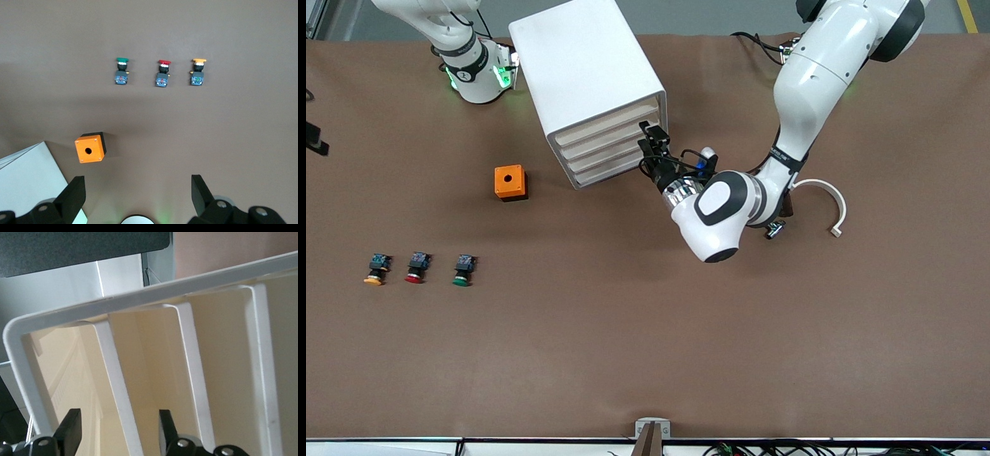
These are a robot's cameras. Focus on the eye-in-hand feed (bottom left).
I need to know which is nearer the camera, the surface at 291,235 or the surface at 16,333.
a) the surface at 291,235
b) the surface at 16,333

b

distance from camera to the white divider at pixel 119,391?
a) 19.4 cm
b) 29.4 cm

a

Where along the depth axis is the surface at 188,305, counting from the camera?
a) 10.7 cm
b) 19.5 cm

b

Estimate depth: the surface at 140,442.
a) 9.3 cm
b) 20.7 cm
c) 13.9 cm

b

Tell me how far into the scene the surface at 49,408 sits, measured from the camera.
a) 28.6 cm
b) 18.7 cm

b

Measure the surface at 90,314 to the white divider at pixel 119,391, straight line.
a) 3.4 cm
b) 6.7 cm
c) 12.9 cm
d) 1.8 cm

b

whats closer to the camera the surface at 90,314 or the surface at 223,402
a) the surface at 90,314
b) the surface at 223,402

a

